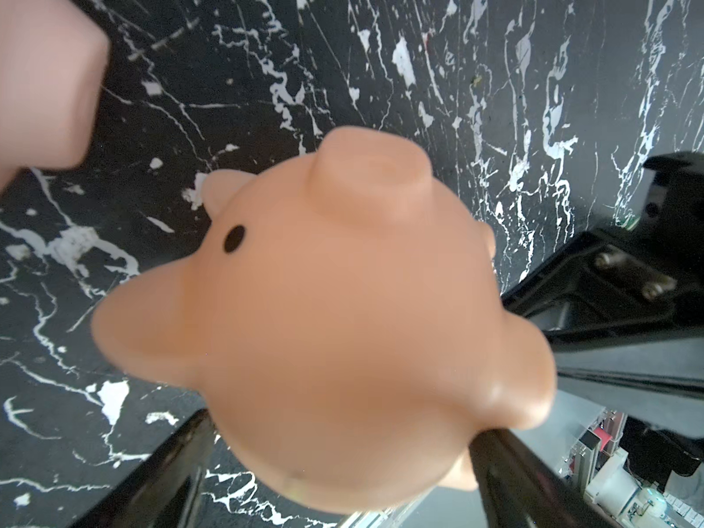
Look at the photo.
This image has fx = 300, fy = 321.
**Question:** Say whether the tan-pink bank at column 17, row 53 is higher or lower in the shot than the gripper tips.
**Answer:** higher

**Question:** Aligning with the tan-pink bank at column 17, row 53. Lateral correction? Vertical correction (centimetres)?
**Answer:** 5.0 left and 9.4 up

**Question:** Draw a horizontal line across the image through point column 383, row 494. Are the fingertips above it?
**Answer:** yes

